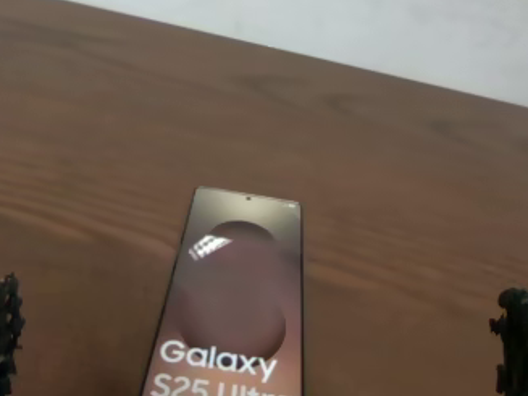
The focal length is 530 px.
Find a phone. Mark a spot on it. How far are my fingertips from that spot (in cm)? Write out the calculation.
Where the fingertips would meet: pixel (267, 317), depth ≈ 9.5 cm
Phone: pixel (226, 356), depth ≈ 25.7 cm
Forward = object depth − fingertip depth = 25.7 − 9.5 = 16.2 cm
Right of the fingertips ≈ -2.1 cm
Down from the fingertips ≈ 7.7 cm
Straight-line distance = √(forward² + right² + down²) = √(16.2² + (-2.1)² + 7.7²) = 18.1 cm
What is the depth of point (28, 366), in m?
0.24
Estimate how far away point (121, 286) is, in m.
0.29
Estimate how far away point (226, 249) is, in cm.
32.0
